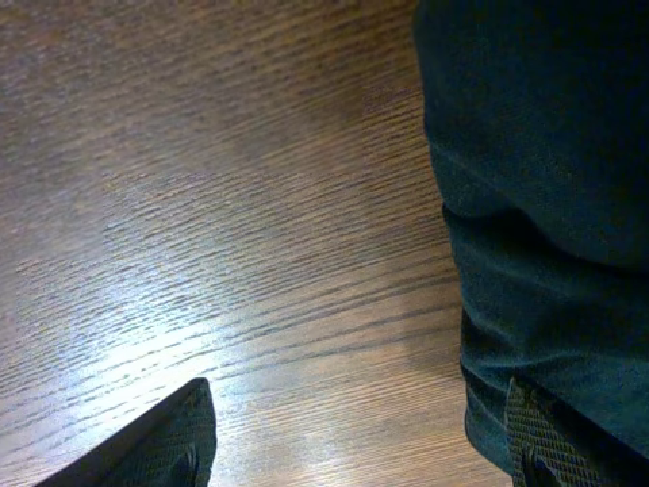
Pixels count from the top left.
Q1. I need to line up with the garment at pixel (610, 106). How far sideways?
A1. right: 3.7 centimeters

